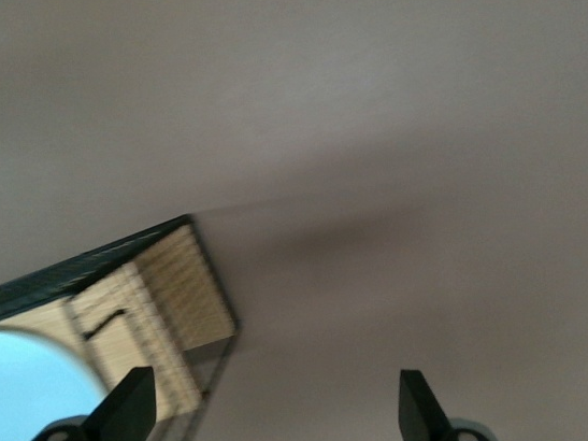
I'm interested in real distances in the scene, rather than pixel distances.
Please give distance of the point at column 168, row 59 from the point at column 125, row 89.
The actual distance between the point at column 168, row 59 and the point at column 125, row 89 is close to 0.061 m.
Depth of the point at column 339, row 224 from the viewer?
From the viewpoint of this photo, the point at column 339, row 224 is 0.490 m away.
The point at column 313, row 99 is how far from the point at column 162, row 363?
The distance separating the point at column 162, row 363 and the point at column 313, row 99 is roughly 0.308 m.
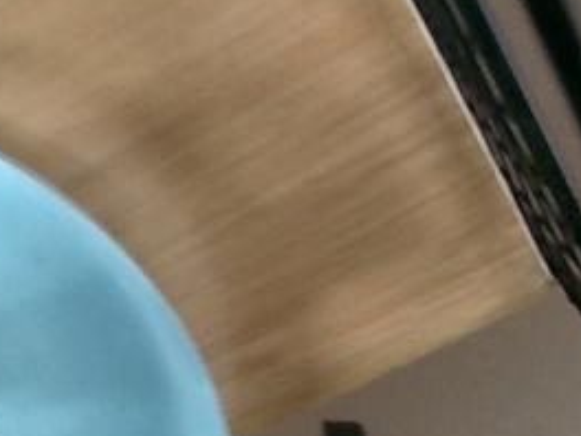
Please give distance of the point at column 463, row 274 from the point at column 406, row 353.
The actual distance between the point at column 463, row 274 and the point at column 406, row 353 is close to 0.024 m.
Depth of the point at column 287, row 153 from the viewer?
From the viewpoint of this photo, the point at column 287, row 153 is 0.181 m away.
The point at column 287, row 153 is how far from the point at column 128, row 373?
The distance separating the point at column 128, row 373 and the point at column 287, row 153 is roughly 0.062 m.
